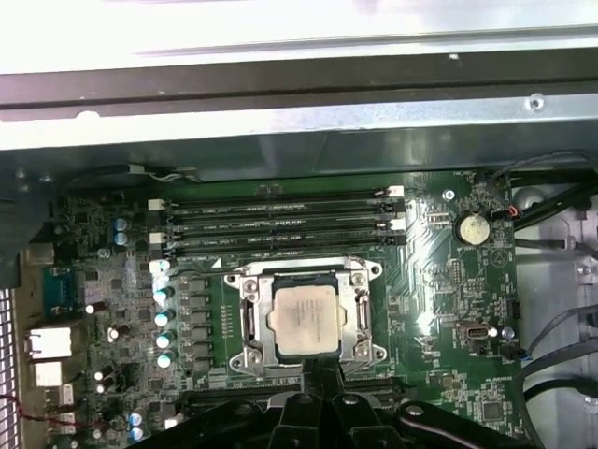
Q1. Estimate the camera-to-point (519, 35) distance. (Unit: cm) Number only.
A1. 27.2

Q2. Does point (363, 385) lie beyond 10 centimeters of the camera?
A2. yes

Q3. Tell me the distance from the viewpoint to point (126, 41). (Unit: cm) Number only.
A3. 26.7

